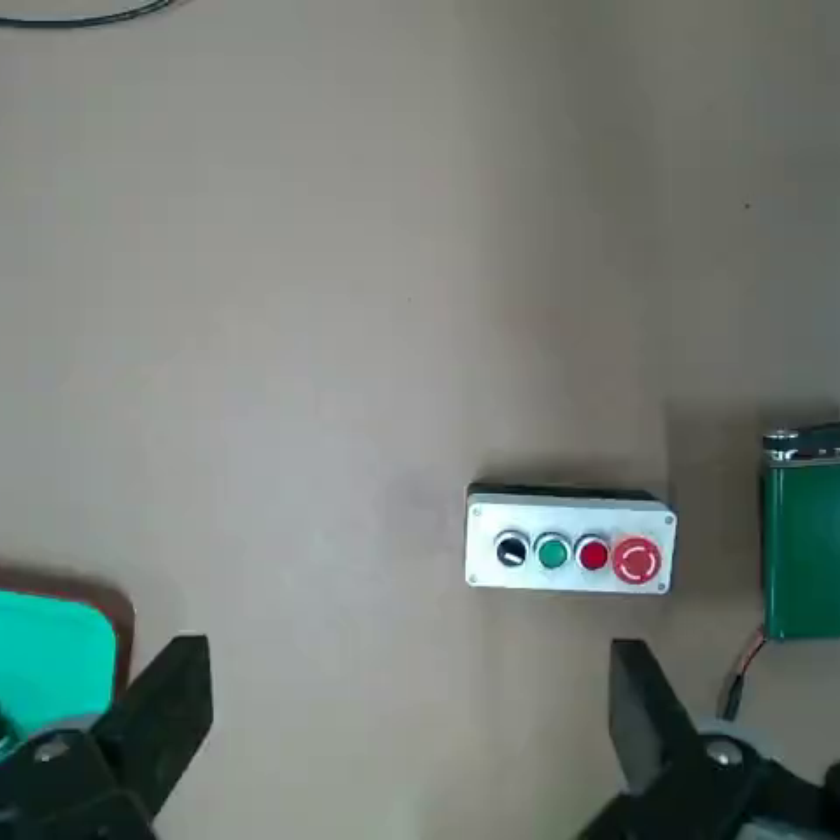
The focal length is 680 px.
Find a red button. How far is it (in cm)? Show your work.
Location: (636, 555)
Opposite edges: (615, 560), (660, 560)
Size in pixels = 660 − 615 = 45 px
Real size ≈ 3.6 cm
Distance from the camera = focal length × real size / size in pixels = 680 × 3.6 / 45 = 54.4 cm
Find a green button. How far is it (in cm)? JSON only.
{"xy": [550, 552], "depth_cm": 54.6}
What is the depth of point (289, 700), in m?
0.647
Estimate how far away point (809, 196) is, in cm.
57.8
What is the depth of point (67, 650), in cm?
62.0
